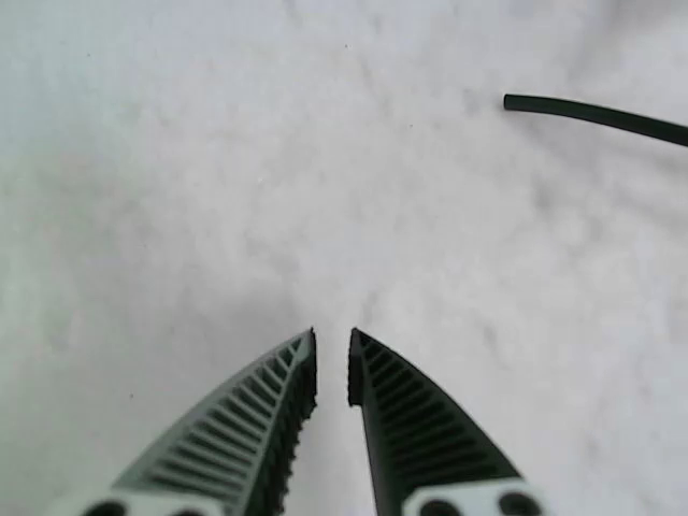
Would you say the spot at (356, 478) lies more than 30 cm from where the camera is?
No
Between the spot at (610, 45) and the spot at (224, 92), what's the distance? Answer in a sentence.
Between the spot at (610, 45) and the spot at (224, 92), the distance is 10.7 cm.
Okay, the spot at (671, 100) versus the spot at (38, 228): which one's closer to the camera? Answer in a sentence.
The spot at (671, 100) and the spot at (38, 228) differ in depth, and the closer of them is the spot at (671, 100).
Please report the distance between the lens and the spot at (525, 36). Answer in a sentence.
From the lens, the spot at (525, 36) is about 13.3 cm away.
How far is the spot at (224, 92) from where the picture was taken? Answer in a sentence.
The distance between the lens and the spot at (224, 92) is 14.6 cm.
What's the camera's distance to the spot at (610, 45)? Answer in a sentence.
The spot at (610, 45) has a depth from the camera of 13.0 cm.
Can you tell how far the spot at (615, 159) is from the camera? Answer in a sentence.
In this image, the depth of the spot at (615, 159) is roughly 13.1 cm.
